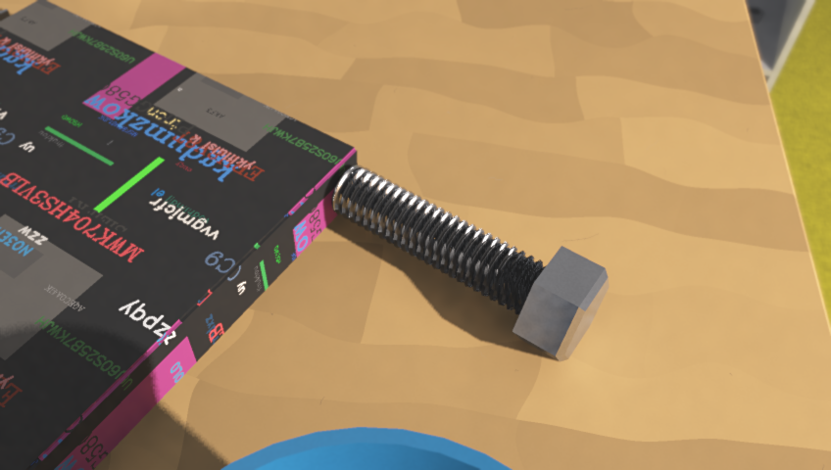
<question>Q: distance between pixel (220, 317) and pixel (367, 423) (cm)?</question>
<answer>About 5.8 cm.</answer>
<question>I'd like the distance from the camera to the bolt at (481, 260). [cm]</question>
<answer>About 24.6 cm.</answer>
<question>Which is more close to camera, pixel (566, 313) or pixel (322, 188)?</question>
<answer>Pixel (566, 313).</answer>
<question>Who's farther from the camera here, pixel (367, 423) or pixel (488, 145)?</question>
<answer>Pixel (488, 145).</answer>
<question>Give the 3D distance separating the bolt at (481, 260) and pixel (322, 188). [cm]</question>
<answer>About 6.3 cm.</answer>
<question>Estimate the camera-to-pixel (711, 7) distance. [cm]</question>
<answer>About 38.5 cm.</answer>
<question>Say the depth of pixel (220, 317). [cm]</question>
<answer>About 24.5 cm.</answer>
